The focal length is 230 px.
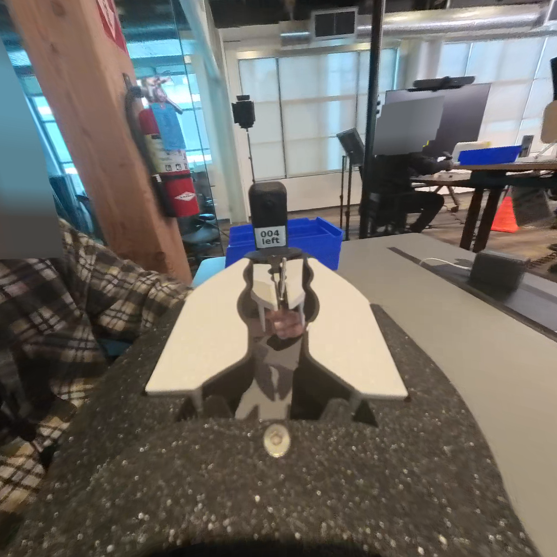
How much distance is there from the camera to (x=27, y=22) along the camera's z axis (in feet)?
1.71

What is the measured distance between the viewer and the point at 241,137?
4.52 m

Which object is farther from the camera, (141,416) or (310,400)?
(310,400)

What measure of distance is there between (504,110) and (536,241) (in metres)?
4.33

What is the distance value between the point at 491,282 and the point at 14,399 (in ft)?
2.50

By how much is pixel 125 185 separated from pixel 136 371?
30.85 inches

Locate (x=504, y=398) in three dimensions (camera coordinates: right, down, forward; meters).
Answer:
(0.255, 0.135, 0.263)

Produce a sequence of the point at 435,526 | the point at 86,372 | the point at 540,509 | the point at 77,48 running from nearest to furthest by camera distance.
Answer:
the point at 435,526 < the point at 540,509 < the point at 86,372 < the point at 77,48

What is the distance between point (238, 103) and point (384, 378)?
12.032 feet

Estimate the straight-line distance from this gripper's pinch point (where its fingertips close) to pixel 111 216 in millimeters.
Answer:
775

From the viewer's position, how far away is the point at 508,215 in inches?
117.28

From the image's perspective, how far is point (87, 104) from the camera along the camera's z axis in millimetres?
590

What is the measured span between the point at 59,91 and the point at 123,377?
2.837 ft

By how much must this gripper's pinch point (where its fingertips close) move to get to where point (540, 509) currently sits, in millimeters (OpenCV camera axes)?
(203, 189, 38)

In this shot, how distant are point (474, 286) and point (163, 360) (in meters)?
0.60

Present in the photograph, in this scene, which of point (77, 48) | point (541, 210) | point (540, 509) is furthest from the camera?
point (541, 210)

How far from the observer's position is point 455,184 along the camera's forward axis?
2021 mm

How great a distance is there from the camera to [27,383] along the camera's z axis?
0.27 meters

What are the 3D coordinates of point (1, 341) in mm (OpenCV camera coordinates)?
(-290, 66, 244)

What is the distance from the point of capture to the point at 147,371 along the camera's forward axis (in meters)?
0.07

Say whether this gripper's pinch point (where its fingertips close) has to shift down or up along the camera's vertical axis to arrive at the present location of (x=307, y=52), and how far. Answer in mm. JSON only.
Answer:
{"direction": "up", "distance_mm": 4049}

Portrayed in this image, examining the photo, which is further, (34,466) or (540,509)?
(34,466)

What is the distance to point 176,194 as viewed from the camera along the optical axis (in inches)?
28.98

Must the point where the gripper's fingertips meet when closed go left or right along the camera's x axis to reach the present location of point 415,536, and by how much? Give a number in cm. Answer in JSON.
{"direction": "right", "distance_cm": 2.2}

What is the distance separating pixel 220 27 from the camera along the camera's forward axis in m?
3.53

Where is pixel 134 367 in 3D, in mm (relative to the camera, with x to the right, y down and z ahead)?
(-42, 26, 67)
